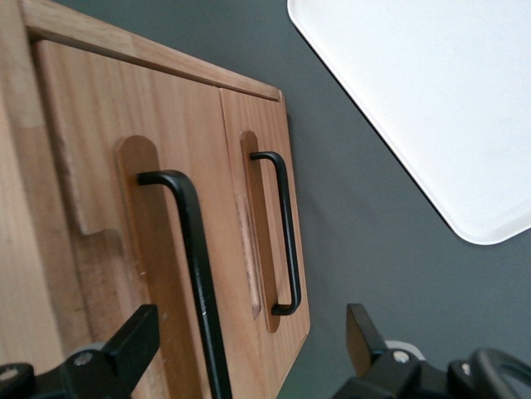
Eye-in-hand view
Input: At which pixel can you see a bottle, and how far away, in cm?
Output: No bottle in view
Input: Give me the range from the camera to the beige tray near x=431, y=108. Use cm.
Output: Roughly 35.4 cm
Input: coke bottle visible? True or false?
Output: False
